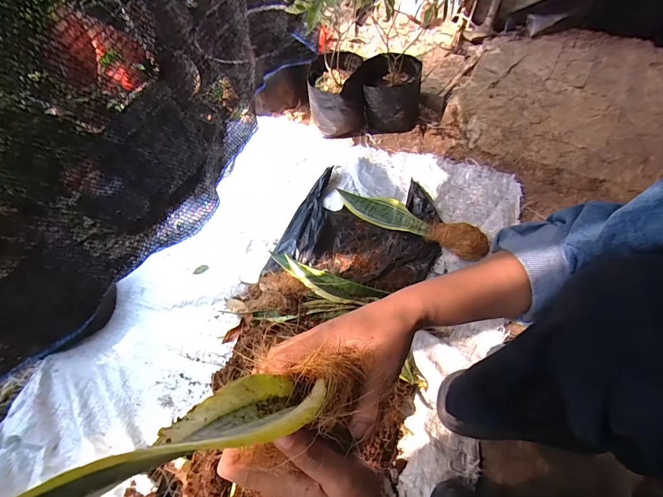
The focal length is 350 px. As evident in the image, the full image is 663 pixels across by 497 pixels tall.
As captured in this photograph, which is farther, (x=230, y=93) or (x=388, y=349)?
(x=230, y=93)

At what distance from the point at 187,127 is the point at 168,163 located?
0.225 feet

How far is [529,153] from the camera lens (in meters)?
0.888

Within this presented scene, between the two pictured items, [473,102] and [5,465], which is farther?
[473,102]

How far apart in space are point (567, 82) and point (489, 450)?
1017mm

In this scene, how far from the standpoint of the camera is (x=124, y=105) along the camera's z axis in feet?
1.276

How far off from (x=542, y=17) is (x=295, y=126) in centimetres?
84.2

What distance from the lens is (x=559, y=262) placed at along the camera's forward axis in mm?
343

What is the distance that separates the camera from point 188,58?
48.0 cm

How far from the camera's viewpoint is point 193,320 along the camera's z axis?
73.2 centimetres

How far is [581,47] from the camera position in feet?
3.613

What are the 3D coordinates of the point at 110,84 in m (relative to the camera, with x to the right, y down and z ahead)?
(-0.235, -0.174, 0.372)

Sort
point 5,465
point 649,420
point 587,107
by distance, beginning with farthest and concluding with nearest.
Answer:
point 587,107, point 5,465, point 649,420

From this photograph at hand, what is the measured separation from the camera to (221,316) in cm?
72.7

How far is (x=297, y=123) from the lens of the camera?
3.358 feet

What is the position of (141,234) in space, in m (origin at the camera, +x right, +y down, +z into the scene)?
(-0.259, -0.019, 0.474)

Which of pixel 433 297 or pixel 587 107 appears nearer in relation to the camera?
pixel 433 297

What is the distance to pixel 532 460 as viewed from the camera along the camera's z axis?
22.83 inches

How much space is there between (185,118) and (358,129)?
61.3cm

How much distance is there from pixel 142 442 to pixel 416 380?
20.17 inches

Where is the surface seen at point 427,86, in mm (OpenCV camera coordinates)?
(293, -495, 1065)

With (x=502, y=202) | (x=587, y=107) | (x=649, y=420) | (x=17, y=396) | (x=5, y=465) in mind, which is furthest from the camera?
(x=587, y=107)

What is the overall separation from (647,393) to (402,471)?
471 millimetres
